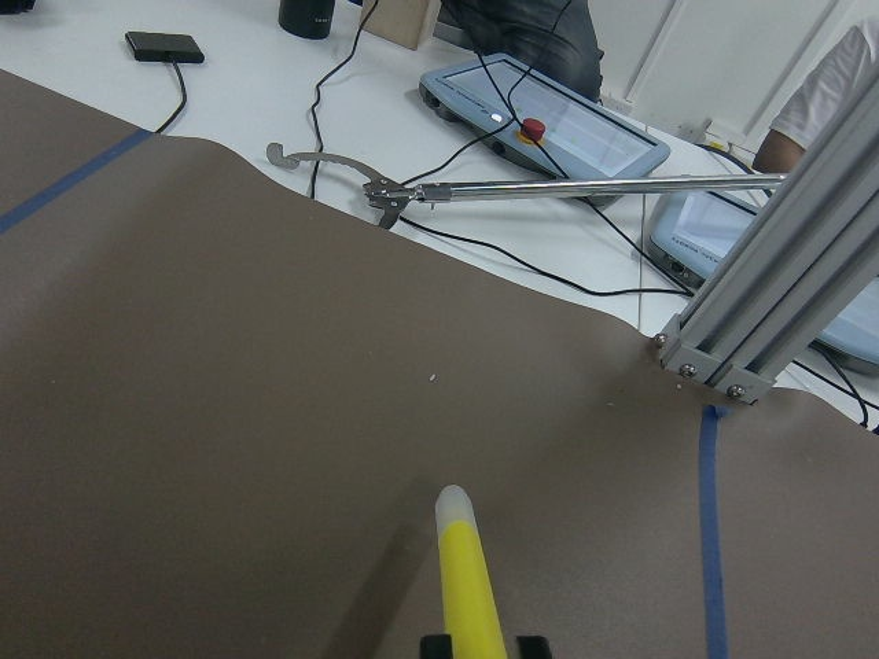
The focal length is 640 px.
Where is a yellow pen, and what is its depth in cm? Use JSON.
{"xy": [469, 600], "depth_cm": 18.7}
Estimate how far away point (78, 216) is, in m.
0.349
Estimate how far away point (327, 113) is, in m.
0.740
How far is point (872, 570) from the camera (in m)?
0.339
